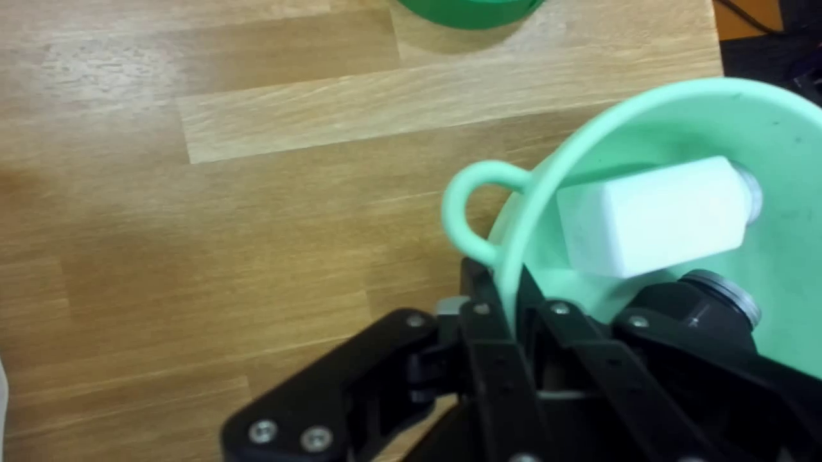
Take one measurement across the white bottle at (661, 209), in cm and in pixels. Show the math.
True size ~ 3.6 cm
Endpoints: (653, 170), (673, 265)
Size in the image = sqrt((673 - 653)**2 + (265 - 170)**2) = 97 px
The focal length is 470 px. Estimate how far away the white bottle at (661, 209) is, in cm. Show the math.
Distance from the camera = focal length * true size / size in the image = 470 * 3.6 / 97 = 17.4 cm
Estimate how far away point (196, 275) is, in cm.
18.9
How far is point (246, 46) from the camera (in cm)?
19.3
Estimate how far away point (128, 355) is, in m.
0.184
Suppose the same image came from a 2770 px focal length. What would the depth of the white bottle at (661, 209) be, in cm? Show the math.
Distance from the camera = focal length * true size / size in the image = 2770 * 3.6 / 97 = 102.8 cm
